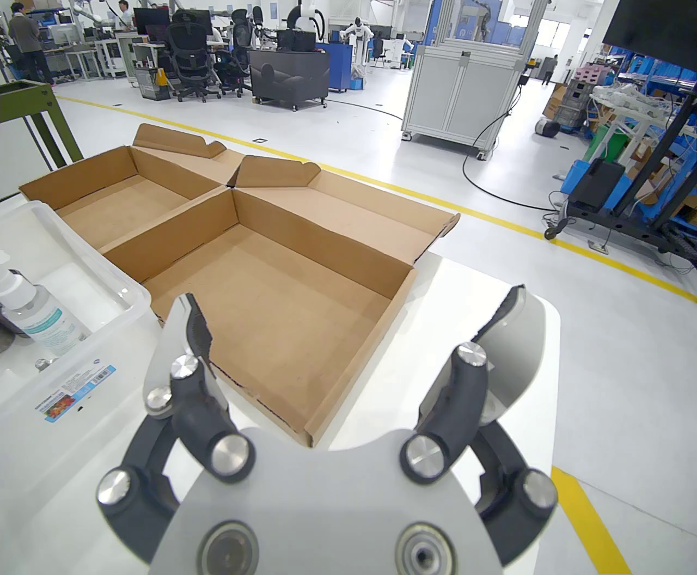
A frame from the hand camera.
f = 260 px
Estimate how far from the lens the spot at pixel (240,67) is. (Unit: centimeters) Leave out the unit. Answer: 381.5
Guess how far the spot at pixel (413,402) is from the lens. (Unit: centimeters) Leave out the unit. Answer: 27.3
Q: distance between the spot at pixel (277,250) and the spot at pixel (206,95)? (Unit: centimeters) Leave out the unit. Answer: 498.1
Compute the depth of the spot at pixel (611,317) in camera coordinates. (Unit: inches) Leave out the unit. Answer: 46.3
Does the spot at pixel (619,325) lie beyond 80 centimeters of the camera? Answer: Yes.
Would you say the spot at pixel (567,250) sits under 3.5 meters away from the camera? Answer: Yes.
